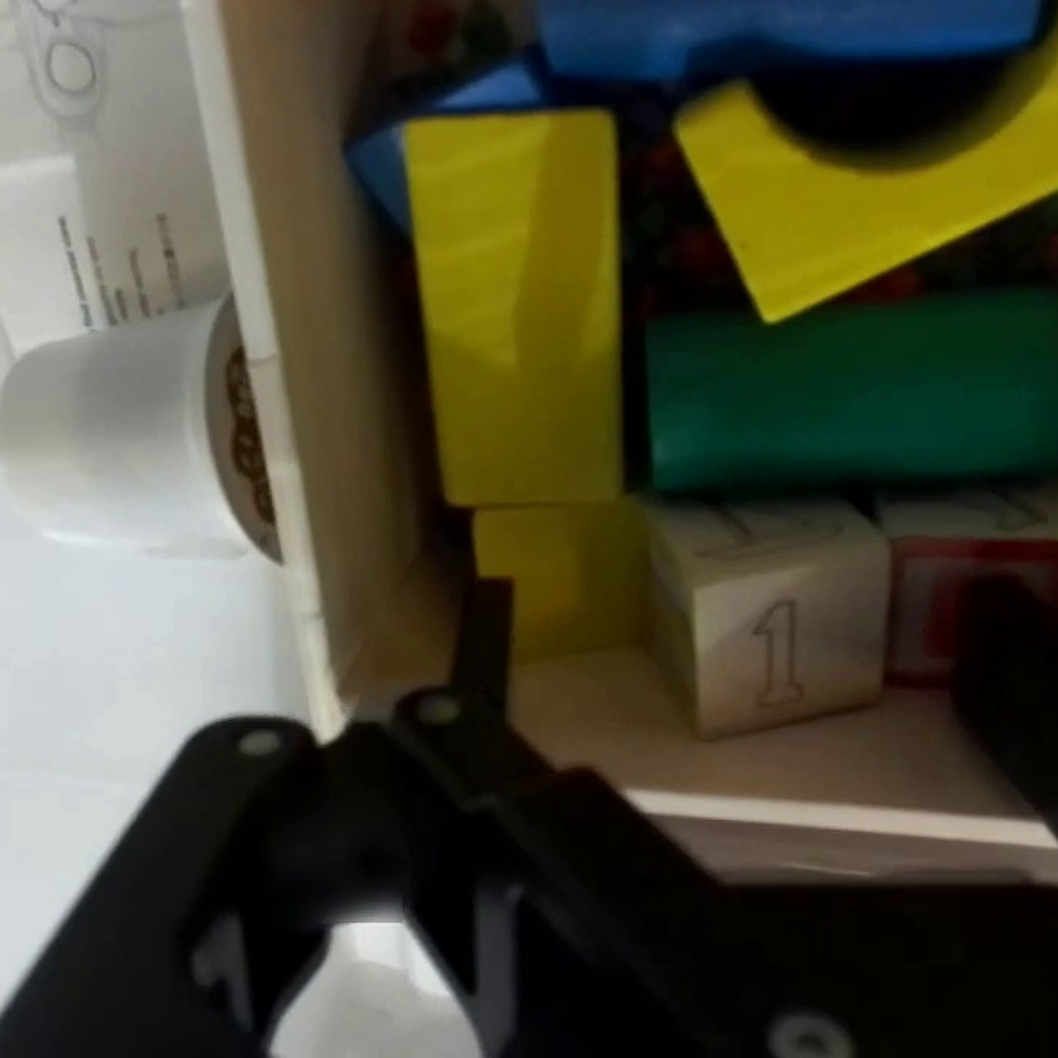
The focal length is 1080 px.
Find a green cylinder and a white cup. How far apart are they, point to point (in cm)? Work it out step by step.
Green cylinder: at (866, 388), depth ≈ 15.3 cm
White cup: at (116, 434), depth ≈ 17.3 cm
Offset across the image ≈ 11.4 cm
Depth offset = 17.3 − 15.3 = 2.0 cm
Straight-line distance = √(offset across the image² + depth offset²) = √(11.4² + 2.0²) = 11.6 cm
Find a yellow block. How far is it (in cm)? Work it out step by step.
Pixel: (519, 294)
Edges: (509, 113), (528, 504)
Size in pixels = √((528 − 509)² + (504 − 113)²) = 391 px
Physical size ≈ 5.8 cm
Distance = focal length × physical size ÷ size in pixels = 1080 × 5.8 ÷ 391 = 16.0 cm
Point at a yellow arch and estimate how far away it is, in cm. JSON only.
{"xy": [910, 221], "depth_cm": 13.9}
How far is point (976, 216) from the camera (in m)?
0.14
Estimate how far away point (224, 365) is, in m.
0.17
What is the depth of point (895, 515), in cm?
15.8
